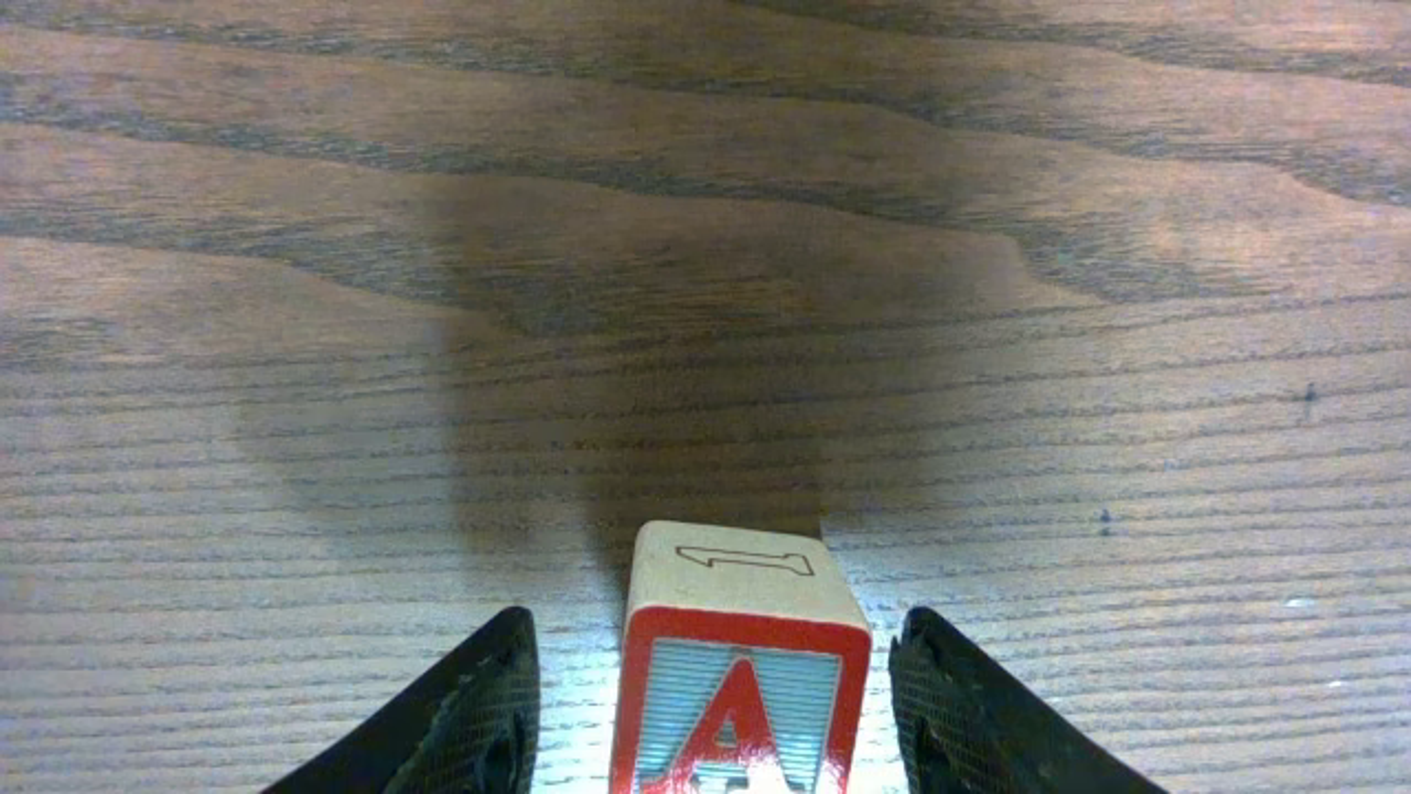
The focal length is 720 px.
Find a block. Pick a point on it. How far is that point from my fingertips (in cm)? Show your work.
Where the fingertips would meet: pixel (703, 651), depth ≈ 9.5 cm
Block: pixel (746, 638), depth ≈ 8.4 cm
Forward = object depth - fingertip depth = 8.4 - 9.5 = -1.1 cm
Right of the fingertips ≈ 0.5 cm
Down from the fingertips ≈ -0.5 cm
Straight-line distance = √(forward² + right² + down²) = √((-1.1)² + 0.5² + (-0.5)²) = 1.3 cm
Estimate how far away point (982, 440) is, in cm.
11.3
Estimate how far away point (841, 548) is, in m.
0.115
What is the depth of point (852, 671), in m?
0.085
